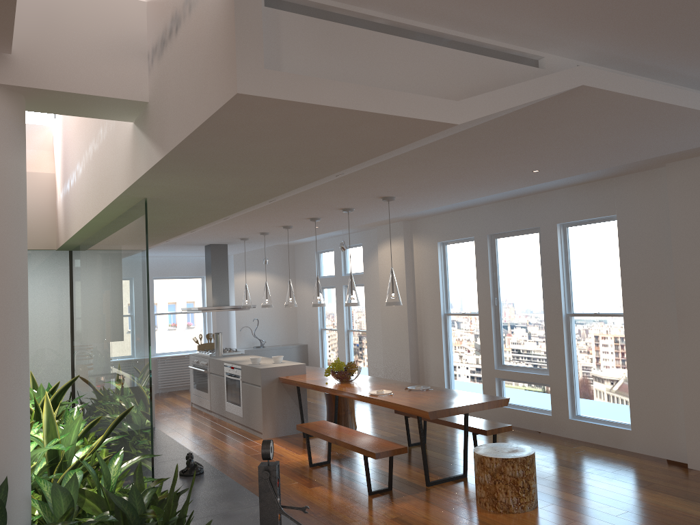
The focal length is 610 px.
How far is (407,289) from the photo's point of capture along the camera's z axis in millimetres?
8874

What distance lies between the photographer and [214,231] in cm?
761

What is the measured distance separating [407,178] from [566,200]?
2676 millimetres

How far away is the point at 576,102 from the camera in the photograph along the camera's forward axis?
292 cm

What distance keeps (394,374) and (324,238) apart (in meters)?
3.04

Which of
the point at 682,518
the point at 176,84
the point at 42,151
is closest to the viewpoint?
the point at 176,84

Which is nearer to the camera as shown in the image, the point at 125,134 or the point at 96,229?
the point at 125,134

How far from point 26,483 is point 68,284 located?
443 centimetres

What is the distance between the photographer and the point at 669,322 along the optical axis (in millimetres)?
5591

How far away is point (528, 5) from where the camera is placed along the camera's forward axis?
90.3 inches

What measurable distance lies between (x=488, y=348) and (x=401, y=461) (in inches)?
87.8

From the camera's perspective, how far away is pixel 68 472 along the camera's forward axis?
296 cm

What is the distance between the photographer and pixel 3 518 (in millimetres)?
2309

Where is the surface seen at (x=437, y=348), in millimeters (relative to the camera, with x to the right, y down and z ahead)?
(1225, 1196, 8453)

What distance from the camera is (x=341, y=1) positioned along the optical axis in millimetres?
2193

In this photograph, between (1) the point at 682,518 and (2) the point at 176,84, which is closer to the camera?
(2) the point at 176,84

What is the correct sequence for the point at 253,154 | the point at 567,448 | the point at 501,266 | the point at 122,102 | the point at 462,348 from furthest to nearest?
the point at 462,348 > the point at 501,266 > the point at 567,448 > the point at 122,102 > the point at 253,154

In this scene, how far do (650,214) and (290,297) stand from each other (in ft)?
13.1

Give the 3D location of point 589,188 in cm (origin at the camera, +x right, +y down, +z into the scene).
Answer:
(250, -77, 631)

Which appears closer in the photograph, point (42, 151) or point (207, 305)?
point (42, 151)

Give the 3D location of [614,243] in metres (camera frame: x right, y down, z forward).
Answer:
(2.71, -0.19, 6.20)

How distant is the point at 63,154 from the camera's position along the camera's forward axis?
578cm

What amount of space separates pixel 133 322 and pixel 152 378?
794cm
